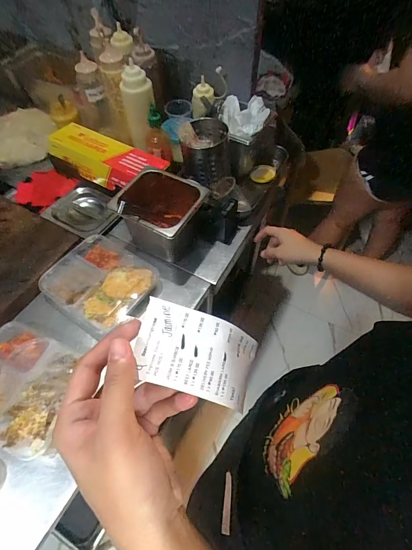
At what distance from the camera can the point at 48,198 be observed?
940mm

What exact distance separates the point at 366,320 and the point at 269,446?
126.9 centimetres

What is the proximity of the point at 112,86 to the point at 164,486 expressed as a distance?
843mm

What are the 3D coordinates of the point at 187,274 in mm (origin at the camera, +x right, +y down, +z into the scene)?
(-45, -2, 745)

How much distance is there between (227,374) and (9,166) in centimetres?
95.7

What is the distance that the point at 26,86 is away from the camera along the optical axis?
1.027 meters

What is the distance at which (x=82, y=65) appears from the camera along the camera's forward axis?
29.82 inches

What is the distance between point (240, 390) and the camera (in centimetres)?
22.5

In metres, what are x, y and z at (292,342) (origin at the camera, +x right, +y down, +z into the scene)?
(0.414, 0.324, 1.511)

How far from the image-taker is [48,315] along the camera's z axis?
656 millimetres

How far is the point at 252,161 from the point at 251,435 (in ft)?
2.356

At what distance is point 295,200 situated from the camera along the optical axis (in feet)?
4.125

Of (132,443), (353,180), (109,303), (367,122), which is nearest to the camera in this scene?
(132,443)

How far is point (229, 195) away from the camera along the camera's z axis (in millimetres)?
782

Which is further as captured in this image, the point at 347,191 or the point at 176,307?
the point at 347,191

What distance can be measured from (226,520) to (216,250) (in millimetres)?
527

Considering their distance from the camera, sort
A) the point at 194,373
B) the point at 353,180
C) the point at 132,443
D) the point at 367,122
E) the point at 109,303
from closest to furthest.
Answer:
1. the point at 132,443
2. the point at 194,373
3. the point at 109,303
4. the point at 367,122
5. the point at 353,180

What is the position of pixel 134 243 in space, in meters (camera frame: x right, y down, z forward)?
(-0.177, -0.078, 0.786)

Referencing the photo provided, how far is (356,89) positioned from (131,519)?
1153 mm

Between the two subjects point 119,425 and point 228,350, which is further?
point 228,350

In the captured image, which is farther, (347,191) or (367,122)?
(347,191)

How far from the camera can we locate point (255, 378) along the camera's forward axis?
1578 millimetres

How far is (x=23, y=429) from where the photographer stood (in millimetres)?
518
